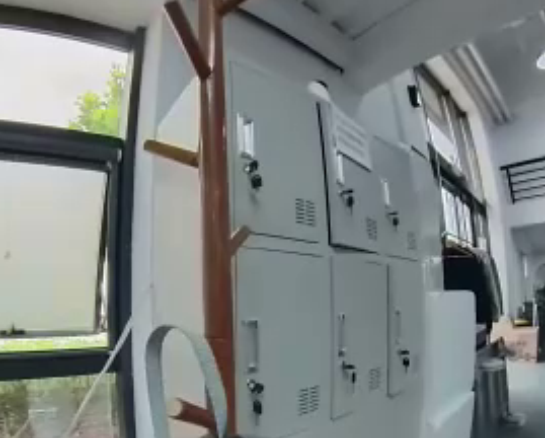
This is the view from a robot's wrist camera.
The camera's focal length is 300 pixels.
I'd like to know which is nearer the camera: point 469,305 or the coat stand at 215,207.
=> the coat stand at 215,207
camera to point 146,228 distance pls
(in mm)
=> 1006 mm
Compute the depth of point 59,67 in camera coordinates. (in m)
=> 1.181 m
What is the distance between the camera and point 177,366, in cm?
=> 68.3 cm
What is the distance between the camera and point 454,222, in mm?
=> 4439 mm
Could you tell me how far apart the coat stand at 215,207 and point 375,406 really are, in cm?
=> 86.7 cm
